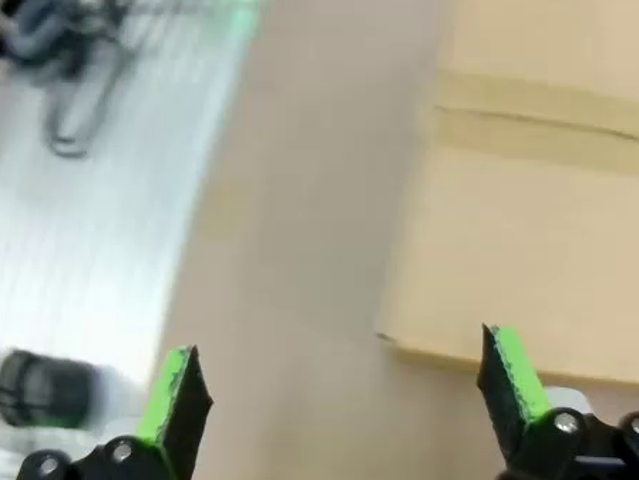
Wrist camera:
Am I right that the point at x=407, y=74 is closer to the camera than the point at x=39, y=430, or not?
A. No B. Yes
B
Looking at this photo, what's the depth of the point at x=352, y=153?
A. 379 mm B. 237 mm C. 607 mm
A
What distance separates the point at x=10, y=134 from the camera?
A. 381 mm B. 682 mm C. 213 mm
B
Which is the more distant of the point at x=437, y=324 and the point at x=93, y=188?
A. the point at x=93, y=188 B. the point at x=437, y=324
A
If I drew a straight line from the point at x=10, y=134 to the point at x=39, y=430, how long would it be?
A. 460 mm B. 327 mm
A
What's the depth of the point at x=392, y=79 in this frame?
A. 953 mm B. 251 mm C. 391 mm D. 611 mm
C
